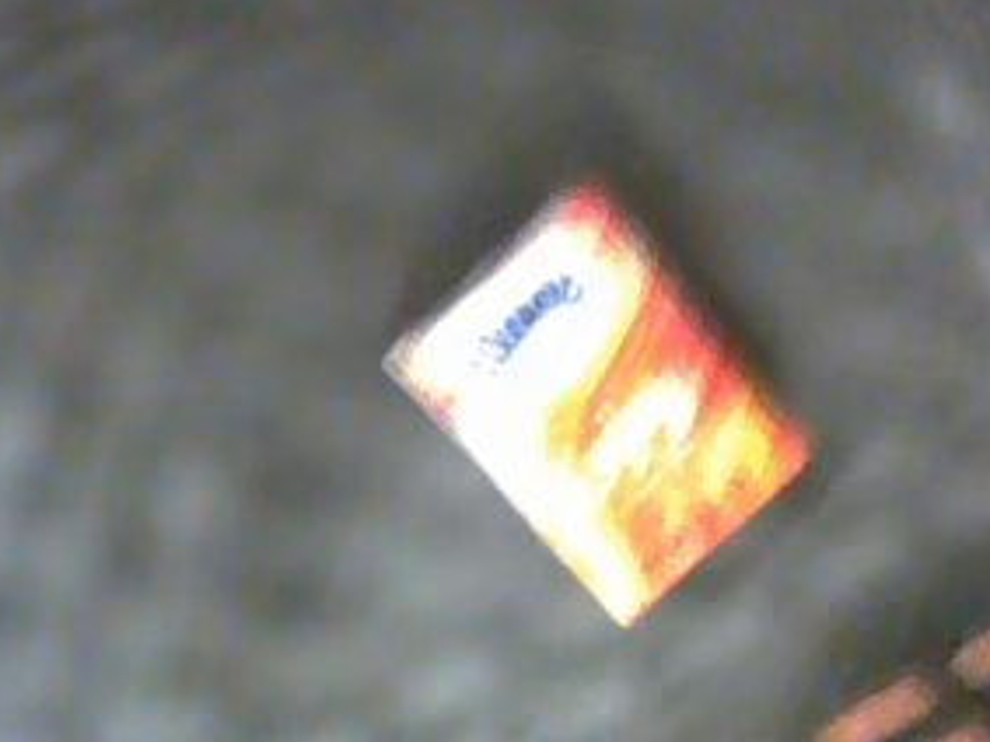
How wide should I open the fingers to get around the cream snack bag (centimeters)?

~5.3cm

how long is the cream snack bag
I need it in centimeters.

~7.4cm

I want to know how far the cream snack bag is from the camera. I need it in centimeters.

~22.5cm

